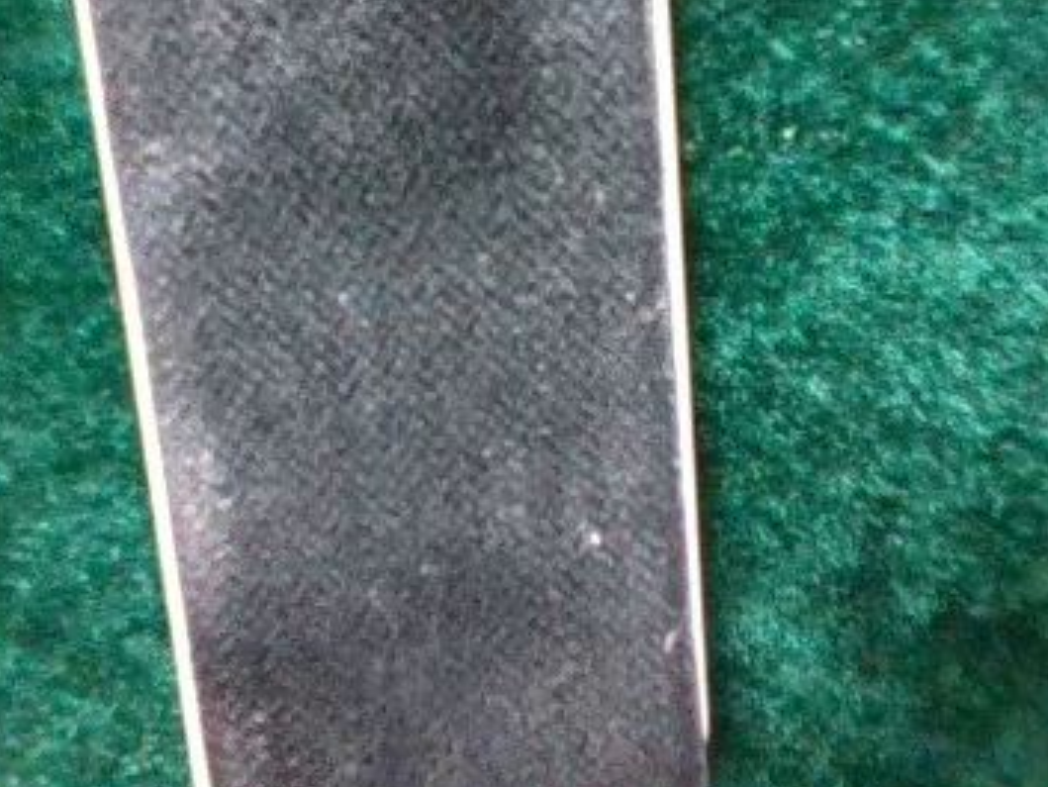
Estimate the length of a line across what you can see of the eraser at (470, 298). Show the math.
Physical span ≈ 5.5 cm
Endpoints: (127, 325), (686, 282)
Apparent span = √((686 - 127)² + (325 - 282)²) = 561 px
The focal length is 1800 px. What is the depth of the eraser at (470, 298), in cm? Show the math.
Distance from the camera = focal length · physical span / apparent span = 1800 · 5.5 / 561 = 17.6 cm
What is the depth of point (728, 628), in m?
0.225
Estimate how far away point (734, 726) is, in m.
0.229
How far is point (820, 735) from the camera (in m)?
0.230
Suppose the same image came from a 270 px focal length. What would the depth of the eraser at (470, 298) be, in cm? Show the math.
Distance from the camera = focal length · physical span / apparent span = 270 · 5.5 / 561 = 2.6 cm
